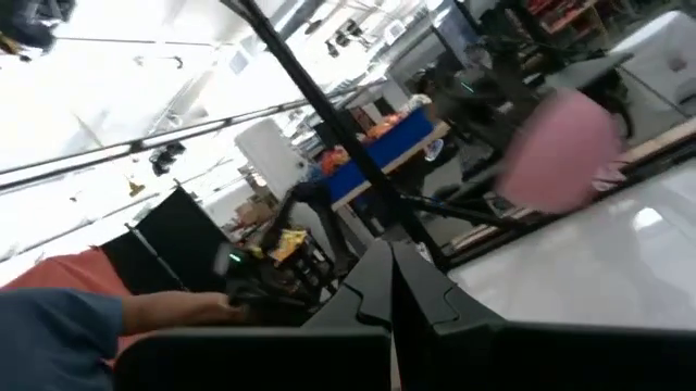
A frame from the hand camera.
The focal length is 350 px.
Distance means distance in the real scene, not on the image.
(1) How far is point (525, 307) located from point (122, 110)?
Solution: approximately 426.2 centimeters
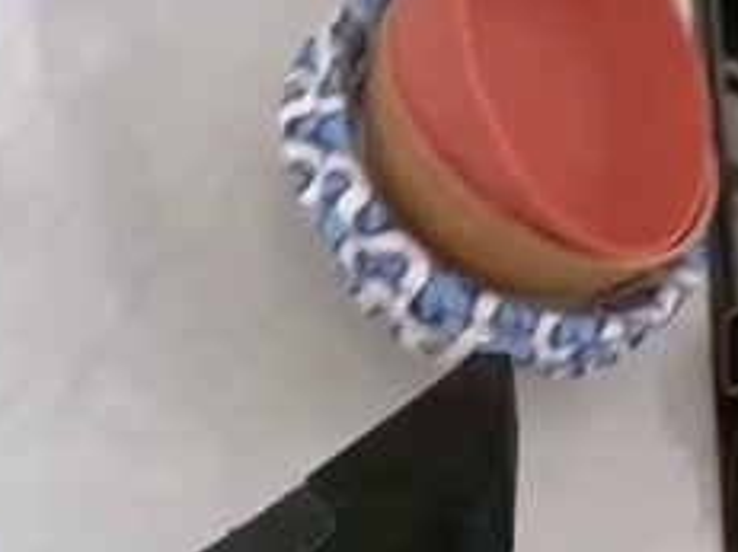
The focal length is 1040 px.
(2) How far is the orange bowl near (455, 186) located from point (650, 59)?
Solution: approximately 13.3 centimeters
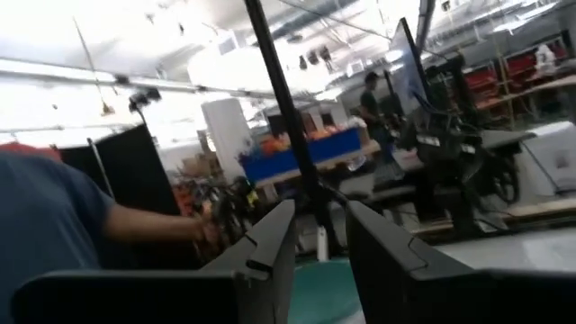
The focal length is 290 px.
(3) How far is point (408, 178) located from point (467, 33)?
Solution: approximately 494.3 centimeters
